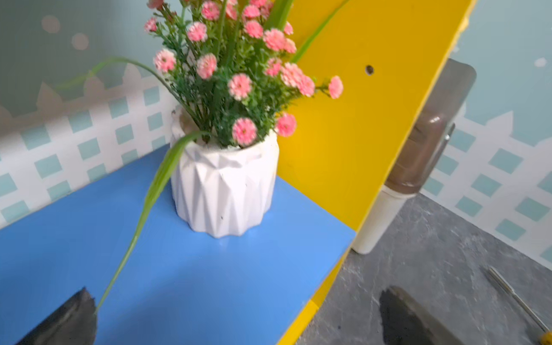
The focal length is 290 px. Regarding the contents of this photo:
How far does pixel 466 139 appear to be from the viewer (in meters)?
0.496

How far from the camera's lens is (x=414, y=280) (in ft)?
1.342

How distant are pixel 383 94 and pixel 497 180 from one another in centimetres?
40.4

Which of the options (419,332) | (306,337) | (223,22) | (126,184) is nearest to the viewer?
(419,332)

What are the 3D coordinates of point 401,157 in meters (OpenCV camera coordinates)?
(0.126, -0.016, 0.314)

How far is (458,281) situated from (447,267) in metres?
0.019

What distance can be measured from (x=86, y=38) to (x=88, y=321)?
384mm

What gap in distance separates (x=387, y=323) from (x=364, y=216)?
0.510 feet

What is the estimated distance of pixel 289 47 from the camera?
145 mm

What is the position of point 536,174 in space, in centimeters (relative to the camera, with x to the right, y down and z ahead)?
(36.5, -0.1, 46.5)

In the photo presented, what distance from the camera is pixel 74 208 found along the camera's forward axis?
0.223 metres

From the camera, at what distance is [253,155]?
0.643ft

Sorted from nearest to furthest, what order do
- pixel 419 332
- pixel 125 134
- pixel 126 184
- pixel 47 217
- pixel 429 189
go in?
pixel 419 332 < pixel 47 217 < pixel 126 184 < pixel 125 134 < pixel 429 189

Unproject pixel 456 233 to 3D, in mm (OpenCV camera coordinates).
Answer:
(264, 82, 479)

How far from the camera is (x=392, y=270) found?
1.357 ft

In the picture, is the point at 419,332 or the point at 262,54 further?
the point at 262,54

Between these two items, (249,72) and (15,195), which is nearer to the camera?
(249,72)

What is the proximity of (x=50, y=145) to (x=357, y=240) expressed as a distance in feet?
1.476

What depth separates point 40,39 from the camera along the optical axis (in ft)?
0.982

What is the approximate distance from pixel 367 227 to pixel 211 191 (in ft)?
0.821

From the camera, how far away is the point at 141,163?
0.895 feet

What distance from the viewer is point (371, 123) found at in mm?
213

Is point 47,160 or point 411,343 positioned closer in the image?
point 411,343
